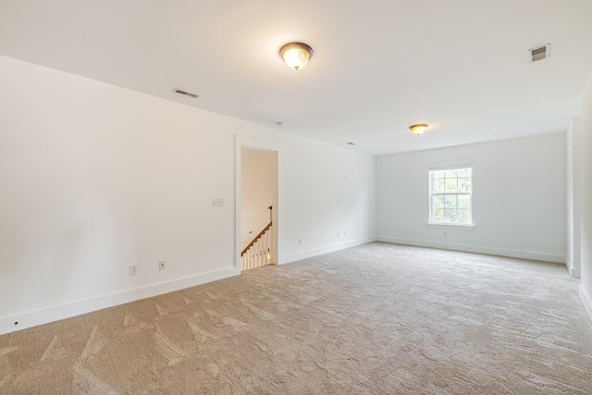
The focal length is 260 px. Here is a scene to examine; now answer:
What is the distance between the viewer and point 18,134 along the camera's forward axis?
2.47m

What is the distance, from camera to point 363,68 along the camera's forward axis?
8.59ft

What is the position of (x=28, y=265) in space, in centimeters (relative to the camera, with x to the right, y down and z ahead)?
(-255, 64, 248)

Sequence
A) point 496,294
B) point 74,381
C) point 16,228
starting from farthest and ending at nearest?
1. point 496,294
2. point 16,228
3. point 74,381

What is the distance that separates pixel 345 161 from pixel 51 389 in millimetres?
6043

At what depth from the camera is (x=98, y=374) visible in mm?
1800

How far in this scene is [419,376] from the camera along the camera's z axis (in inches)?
69.4

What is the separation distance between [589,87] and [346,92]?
2.52m

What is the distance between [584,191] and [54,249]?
578 centimetres

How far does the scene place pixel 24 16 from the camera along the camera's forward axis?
74.1 inches

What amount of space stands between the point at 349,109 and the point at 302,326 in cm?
292

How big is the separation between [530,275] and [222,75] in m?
5.36

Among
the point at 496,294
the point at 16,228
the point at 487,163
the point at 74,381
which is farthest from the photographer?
the point at 487,163

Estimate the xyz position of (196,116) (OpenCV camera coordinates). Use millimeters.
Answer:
(-1419, -1162, 3725)

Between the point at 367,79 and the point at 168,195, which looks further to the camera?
the point at 168,195

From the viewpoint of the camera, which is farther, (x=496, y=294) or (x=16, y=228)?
(x=496, y=294)

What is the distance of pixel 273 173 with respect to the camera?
4930 millimetres

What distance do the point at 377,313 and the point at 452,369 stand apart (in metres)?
0.95

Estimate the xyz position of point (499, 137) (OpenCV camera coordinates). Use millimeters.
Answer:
(4194, -1242, 5391)

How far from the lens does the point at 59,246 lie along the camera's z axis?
8.70 ft

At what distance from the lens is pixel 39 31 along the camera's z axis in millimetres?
2061

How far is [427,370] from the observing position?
1.83 metres

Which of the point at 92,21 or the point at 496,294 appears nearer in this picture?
the point at 92,21
